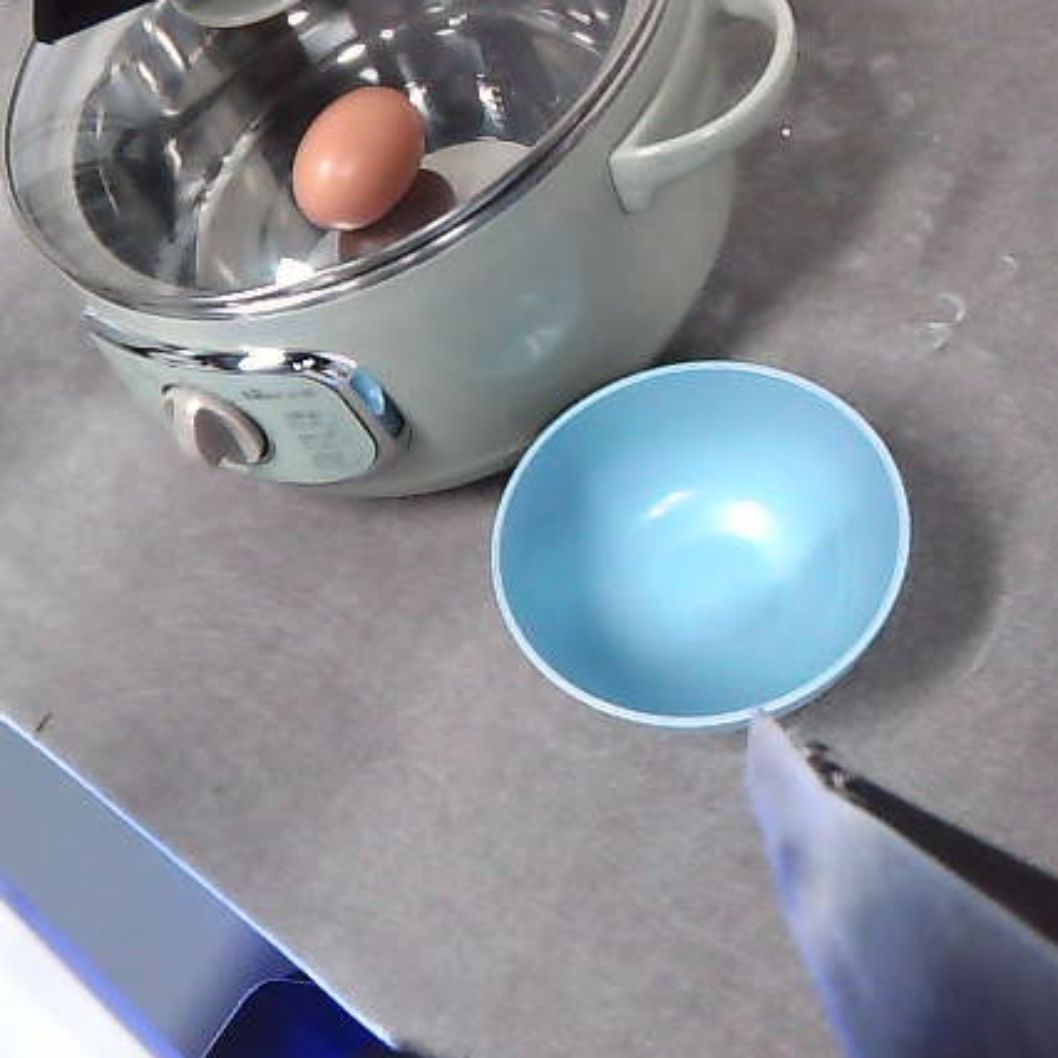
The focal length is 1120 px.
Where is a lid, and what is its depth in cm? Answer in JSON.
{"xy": [162, 120], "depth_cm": 45.4}
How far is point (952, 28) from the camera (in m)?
0.448
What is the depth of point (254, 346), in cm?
34.7
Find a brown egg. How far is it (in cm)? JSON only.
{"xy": [361, 152], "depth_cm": 42.0}
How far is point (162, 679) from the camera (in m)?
0.453
